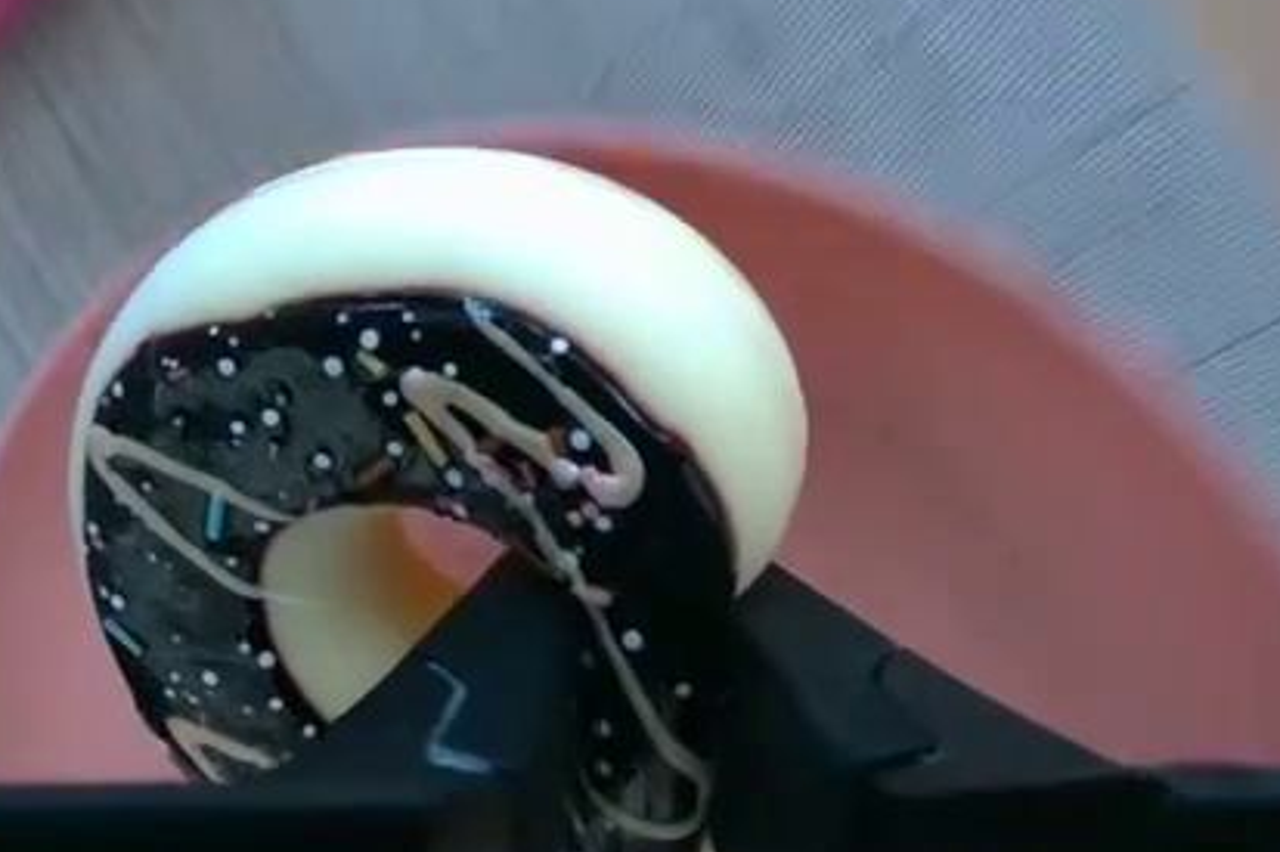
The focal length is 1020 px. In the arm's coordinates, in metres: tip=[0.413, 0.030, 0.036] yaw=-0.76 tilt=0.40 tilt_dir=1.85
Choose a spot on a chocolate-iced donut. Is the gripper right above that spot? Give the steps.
Chocolate-iced donut: pixel (444, 484)
Spot straight below the gripper: (647, 581)
Gap right in the image ~ -0.010 m
Gap up in the image ~ 0.016 m
Image right, in the arm's axes = (cos(yaw), sin(yaw)) = (cos(-0.76), sin(-0.76)) = (0.725, -0.689)
Image up, in the arm's axes = (-sin(yaw), cos(yaw)) = (0.689, 0.725)
Move = gap right * image right + gap up * image up = -0.010 * (0.725, -0.689) + 0.016 * (0.689, 0.725) = (0.004, 0.018) m
Target = tip + move = (0.413, 0.030) + (0.004, 0.018) = (0.417, 0.048) m
Distance to move = sqrt(0.004**2 + 0.018**2) = 0.018 m
Lined up (within 0.02 m)? 0.018 < 0.02, so yes
